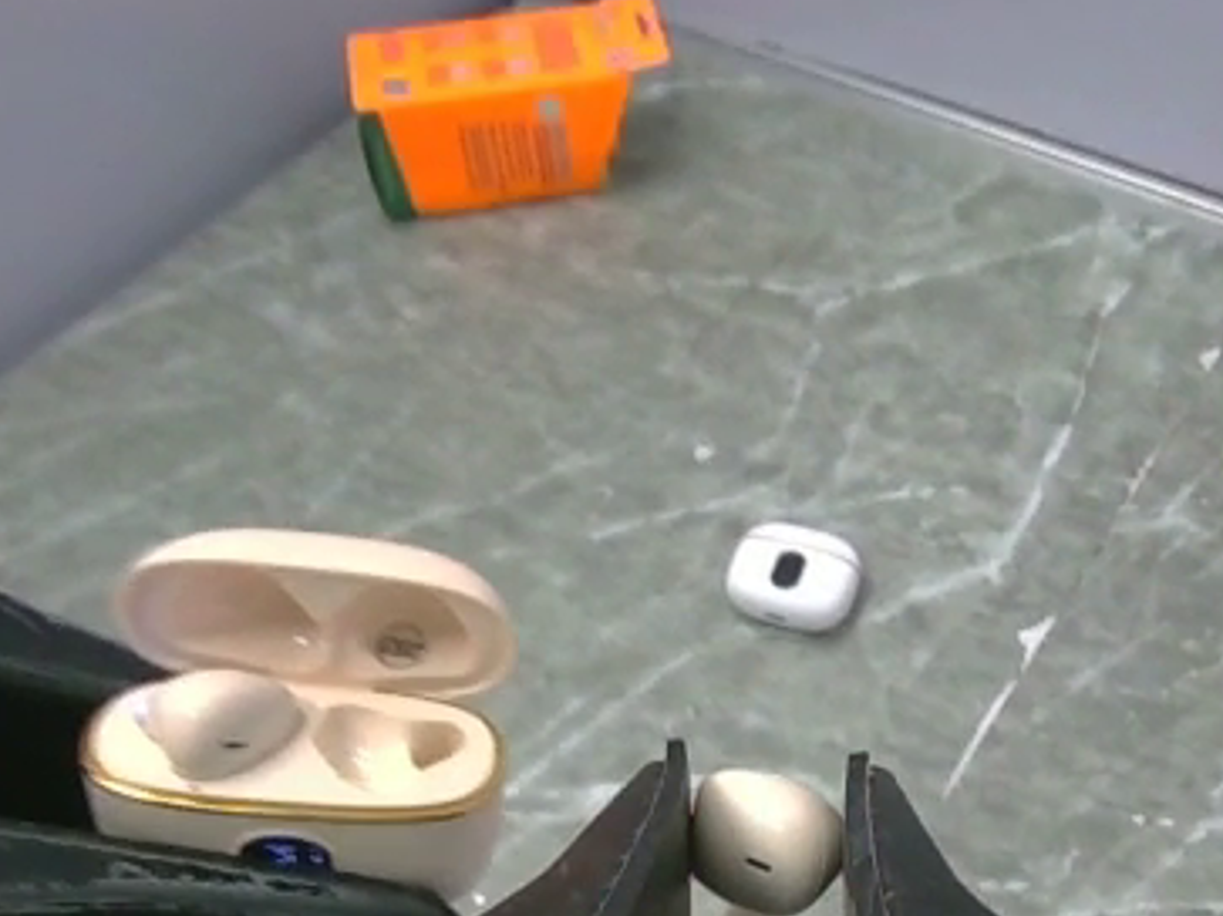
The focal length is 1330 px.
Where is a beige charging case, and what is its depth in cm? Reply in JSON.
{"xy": [379, 631], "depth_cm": 18.7}
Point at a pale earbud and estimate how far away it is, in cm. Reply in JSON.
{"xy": [217, 722], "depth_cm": 17.0}
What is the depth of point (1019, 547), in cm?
58.3
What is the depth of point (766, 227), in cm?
71.2
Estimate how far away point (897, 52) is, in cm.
79.0
